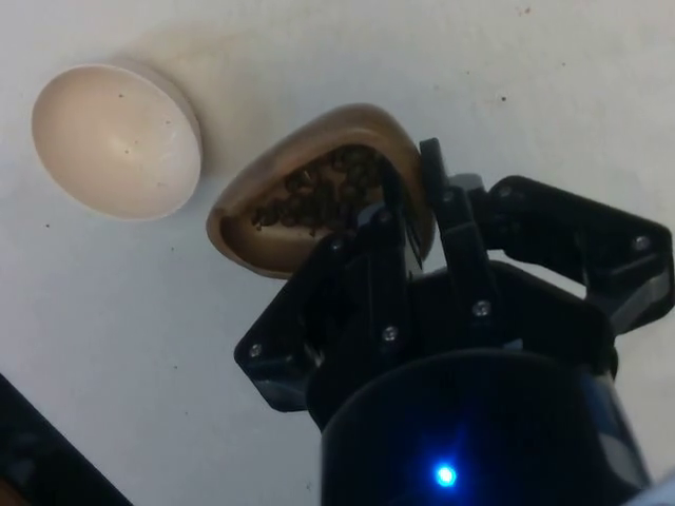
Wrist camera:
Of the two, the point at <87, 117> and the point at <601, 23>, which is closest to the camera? point at <601, 23>
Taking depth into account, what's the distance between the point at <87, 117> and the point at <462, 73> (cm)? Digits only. 27.6
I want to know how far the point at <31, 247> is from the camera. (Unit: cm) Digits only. 57.4
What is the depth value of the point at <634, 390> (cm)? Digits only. 60.5
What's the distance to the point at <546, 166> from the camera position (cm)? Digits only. 48.0
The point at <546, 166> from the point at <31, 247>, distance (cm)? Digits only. 44.2
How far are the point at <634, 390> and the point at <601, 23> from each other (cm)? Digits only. 34.8
